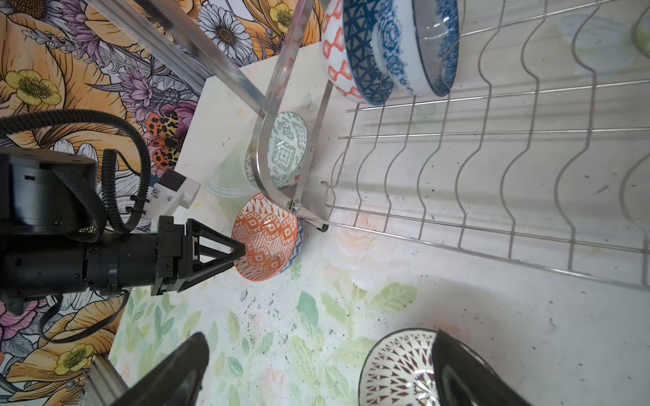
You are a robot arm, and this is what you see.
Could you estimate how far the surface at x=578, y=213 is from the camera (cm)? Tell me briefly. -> Roughly 20.1 cm from the viewpoint.
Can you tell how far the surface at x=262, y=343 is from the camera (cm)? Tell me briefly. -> 32.8 cm, roughly.
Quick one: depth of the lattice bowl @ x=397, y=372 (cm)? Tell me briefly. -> Roughly 22.1 cm from the viewpoint.
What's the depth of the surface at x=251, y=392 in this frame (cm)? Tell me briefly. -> About 31.7 cm.
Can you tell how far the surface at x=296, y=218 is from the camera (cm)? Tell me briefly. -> 29.6 cm or so.
